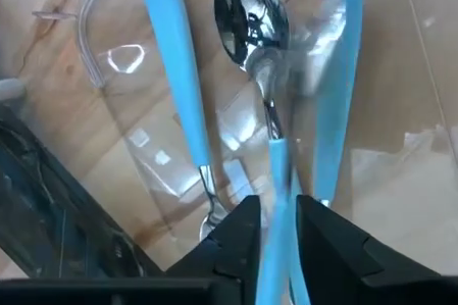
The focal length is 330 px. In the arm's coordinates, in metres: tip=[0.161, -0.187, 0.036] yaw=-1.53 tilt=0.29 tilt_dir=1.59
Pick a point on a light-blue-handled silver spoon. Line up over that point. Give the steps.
Light-blue-handled silver spoon: at (258, 60)
Where the gripper would land: (299, 166)
Gap right in the picture: about -0.016 m
Gap up in the picture: about 0.046 m
Picture right, in the arm's axes = (cos(yaw), sin(yaw)) = (cos(-1.53), sin(-1.53)) = (0.041, -0.999)
Picture up, in the arm's axes = (-sin(yaw), cos(yaw)) = (0.999, 0.041)
Move = gap right * picture right + gap up * picture up = -0.016 * (0.041, -0.999) + 0.046 * (0.999, 0.041) = (0.045, 0.018) m
Goal = tip + move = (0.161, -0.187) + (0.045, 0.018) = (0.206, -0.169) m
Length of the move = sqrt(0.045^2 + 0.018^2) = 0.048 m
Already lined up (within 0.02 m)? 0.048 >= 0.02, so no
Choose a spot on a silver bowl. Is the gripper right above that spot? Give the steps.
Silver bowl: at (250, 11)
Where the gripper would land: (299, 166)
Gap right in the picture: about -0.018 m
Gap up in the picture: about 0.063 m
Picture right, in the arm's axes = (cos(yaw), sin(yaw)) = (cos(-1.53), sin(-1.53)) = (0.041, -0.999)
Picture up, in the arm's axes = (-sin(yaw), cos(yaw)) = (0.999, 0.041)
Move = gap right * picture right + gap up * picture up = -0.018 * (0.041, -0.999) + 0.063 * (0.999, 0.041) = (0.062, 0.021) m
Goal = tip + move = (0.161, -0.187) + (0.062, 0.021) = (0.223, -0.166) m
Length of the move = sqrt(0.062^2 + 0.021^2) = 0.065 m
Lined up (within 0.02 m)? 0.065 >= 0.02, so no
